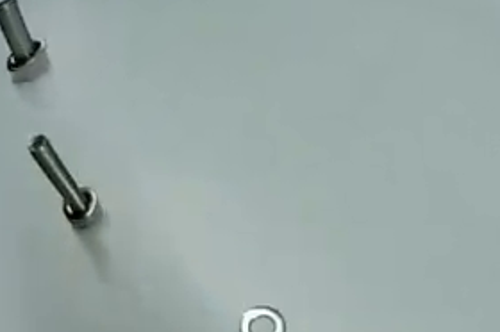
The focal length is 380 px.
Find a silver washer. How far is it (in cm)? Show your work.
Position in the image: (254, 313)
Endpoints: (240, 327), (284, 327)
Apparent span = 284 - 240 = 44 px
True span ≈ 2.0 cm
Distance from the camera = focal length · true span / apparent span = 380 · 2.0 / 44 = 17.3 cm
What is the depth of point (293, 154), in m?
0.210
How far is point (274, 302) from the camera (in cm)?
16.7
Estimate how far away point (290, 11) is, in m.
0.291
